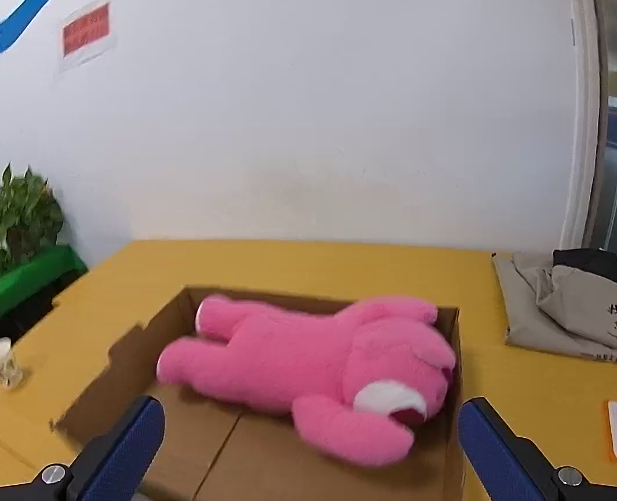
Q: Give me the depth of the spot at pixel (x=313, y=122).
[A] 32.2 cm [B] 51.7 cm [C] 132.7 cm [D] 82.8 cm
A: [D]
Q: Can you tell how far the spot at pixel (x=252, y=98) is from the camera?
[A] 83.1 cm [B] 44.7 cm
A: [A]
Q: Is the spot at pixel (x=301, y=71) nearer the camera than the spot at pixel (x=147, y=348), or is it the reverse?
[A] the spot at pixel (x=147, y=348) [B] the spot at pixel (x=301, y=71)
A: [A]
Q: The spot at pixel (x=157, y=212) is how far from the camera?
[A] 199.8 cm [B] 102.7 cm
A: [B]
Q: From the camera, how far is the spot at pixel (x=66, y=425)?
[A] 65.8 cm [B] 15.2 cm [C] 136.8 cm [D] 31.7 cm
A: [D]
